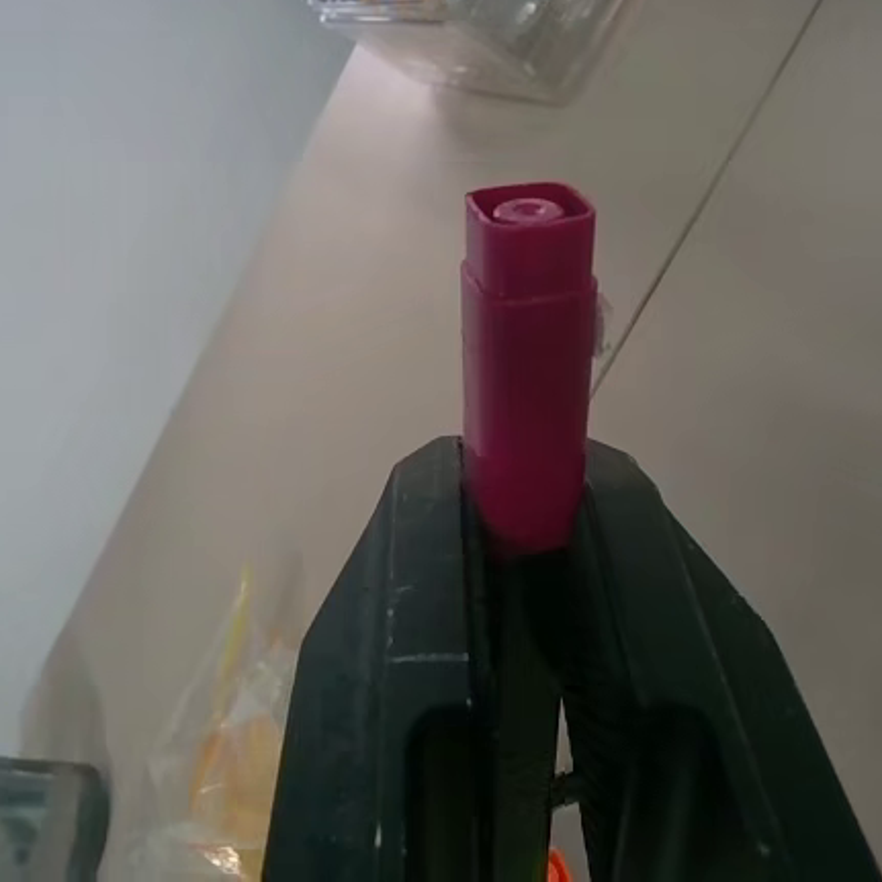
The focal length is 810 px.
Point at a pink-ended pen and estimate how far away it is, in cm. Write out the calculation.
Pixel: (531, 338)
Opposite edges: (529, 185), (535, 551)
Size in the image = √((535 - 529)² + (551 - 185)²) = 366 px
True size ≈ 3.3 cm
Depth = focal length · true size / size in the image = 810 · 3.3 / 366 = 7.3 cm
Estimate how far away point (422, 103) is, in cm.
47.5
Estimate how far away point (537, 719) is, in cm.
7.9
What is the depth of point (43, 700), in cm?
65.3
